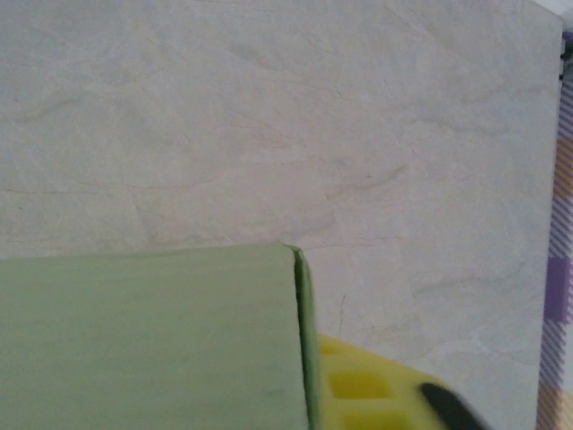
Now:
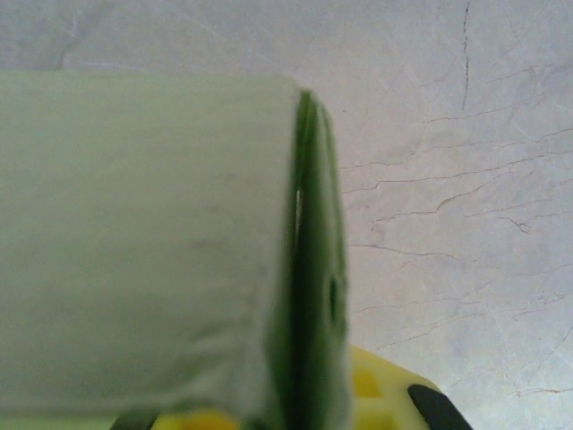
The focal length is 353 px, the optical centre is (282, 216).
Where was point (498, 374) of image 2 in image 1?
out of view
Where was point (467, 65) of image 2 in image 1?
[341, 322]
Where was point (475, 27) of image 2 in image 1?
[347, 304]
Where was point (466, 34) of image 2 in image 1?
[342, 307]
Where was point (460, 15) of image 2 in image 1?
[340, 298]
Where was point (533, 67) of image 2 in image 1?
[374, 326]
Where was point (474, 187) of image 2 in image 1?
hidden
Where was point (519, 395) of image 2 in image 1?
out of view
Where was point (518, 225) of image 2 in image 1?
hidden
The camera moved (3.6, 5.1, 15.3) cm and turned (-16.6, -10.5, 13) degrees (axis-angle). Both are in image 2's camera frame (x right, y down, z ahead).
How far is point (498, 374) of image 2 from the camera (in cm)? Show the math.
Match in image 1: out of view, so can't triangulate
Depth ≈ 19.8 cm
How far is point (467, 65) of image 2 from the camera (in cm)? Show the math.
Match in image 1: (341, 322)
Lens distortion: small
Corrected for the turn = (341, 322) rotated by (16.6, 10.5, -13) degrees = (418, 197)
Shift in y = 197 - 65 = 132 px
Pixels from centre = 197 - 216 = -19 px
Depth = (focal length * move down - pixels from centre * move ahead) / shift = (353 * 5.1 - (-19) * 15.3) / 132 = (1800.3 - (-290.7)) / 132 = 2091 / 132 = 15.8 cm
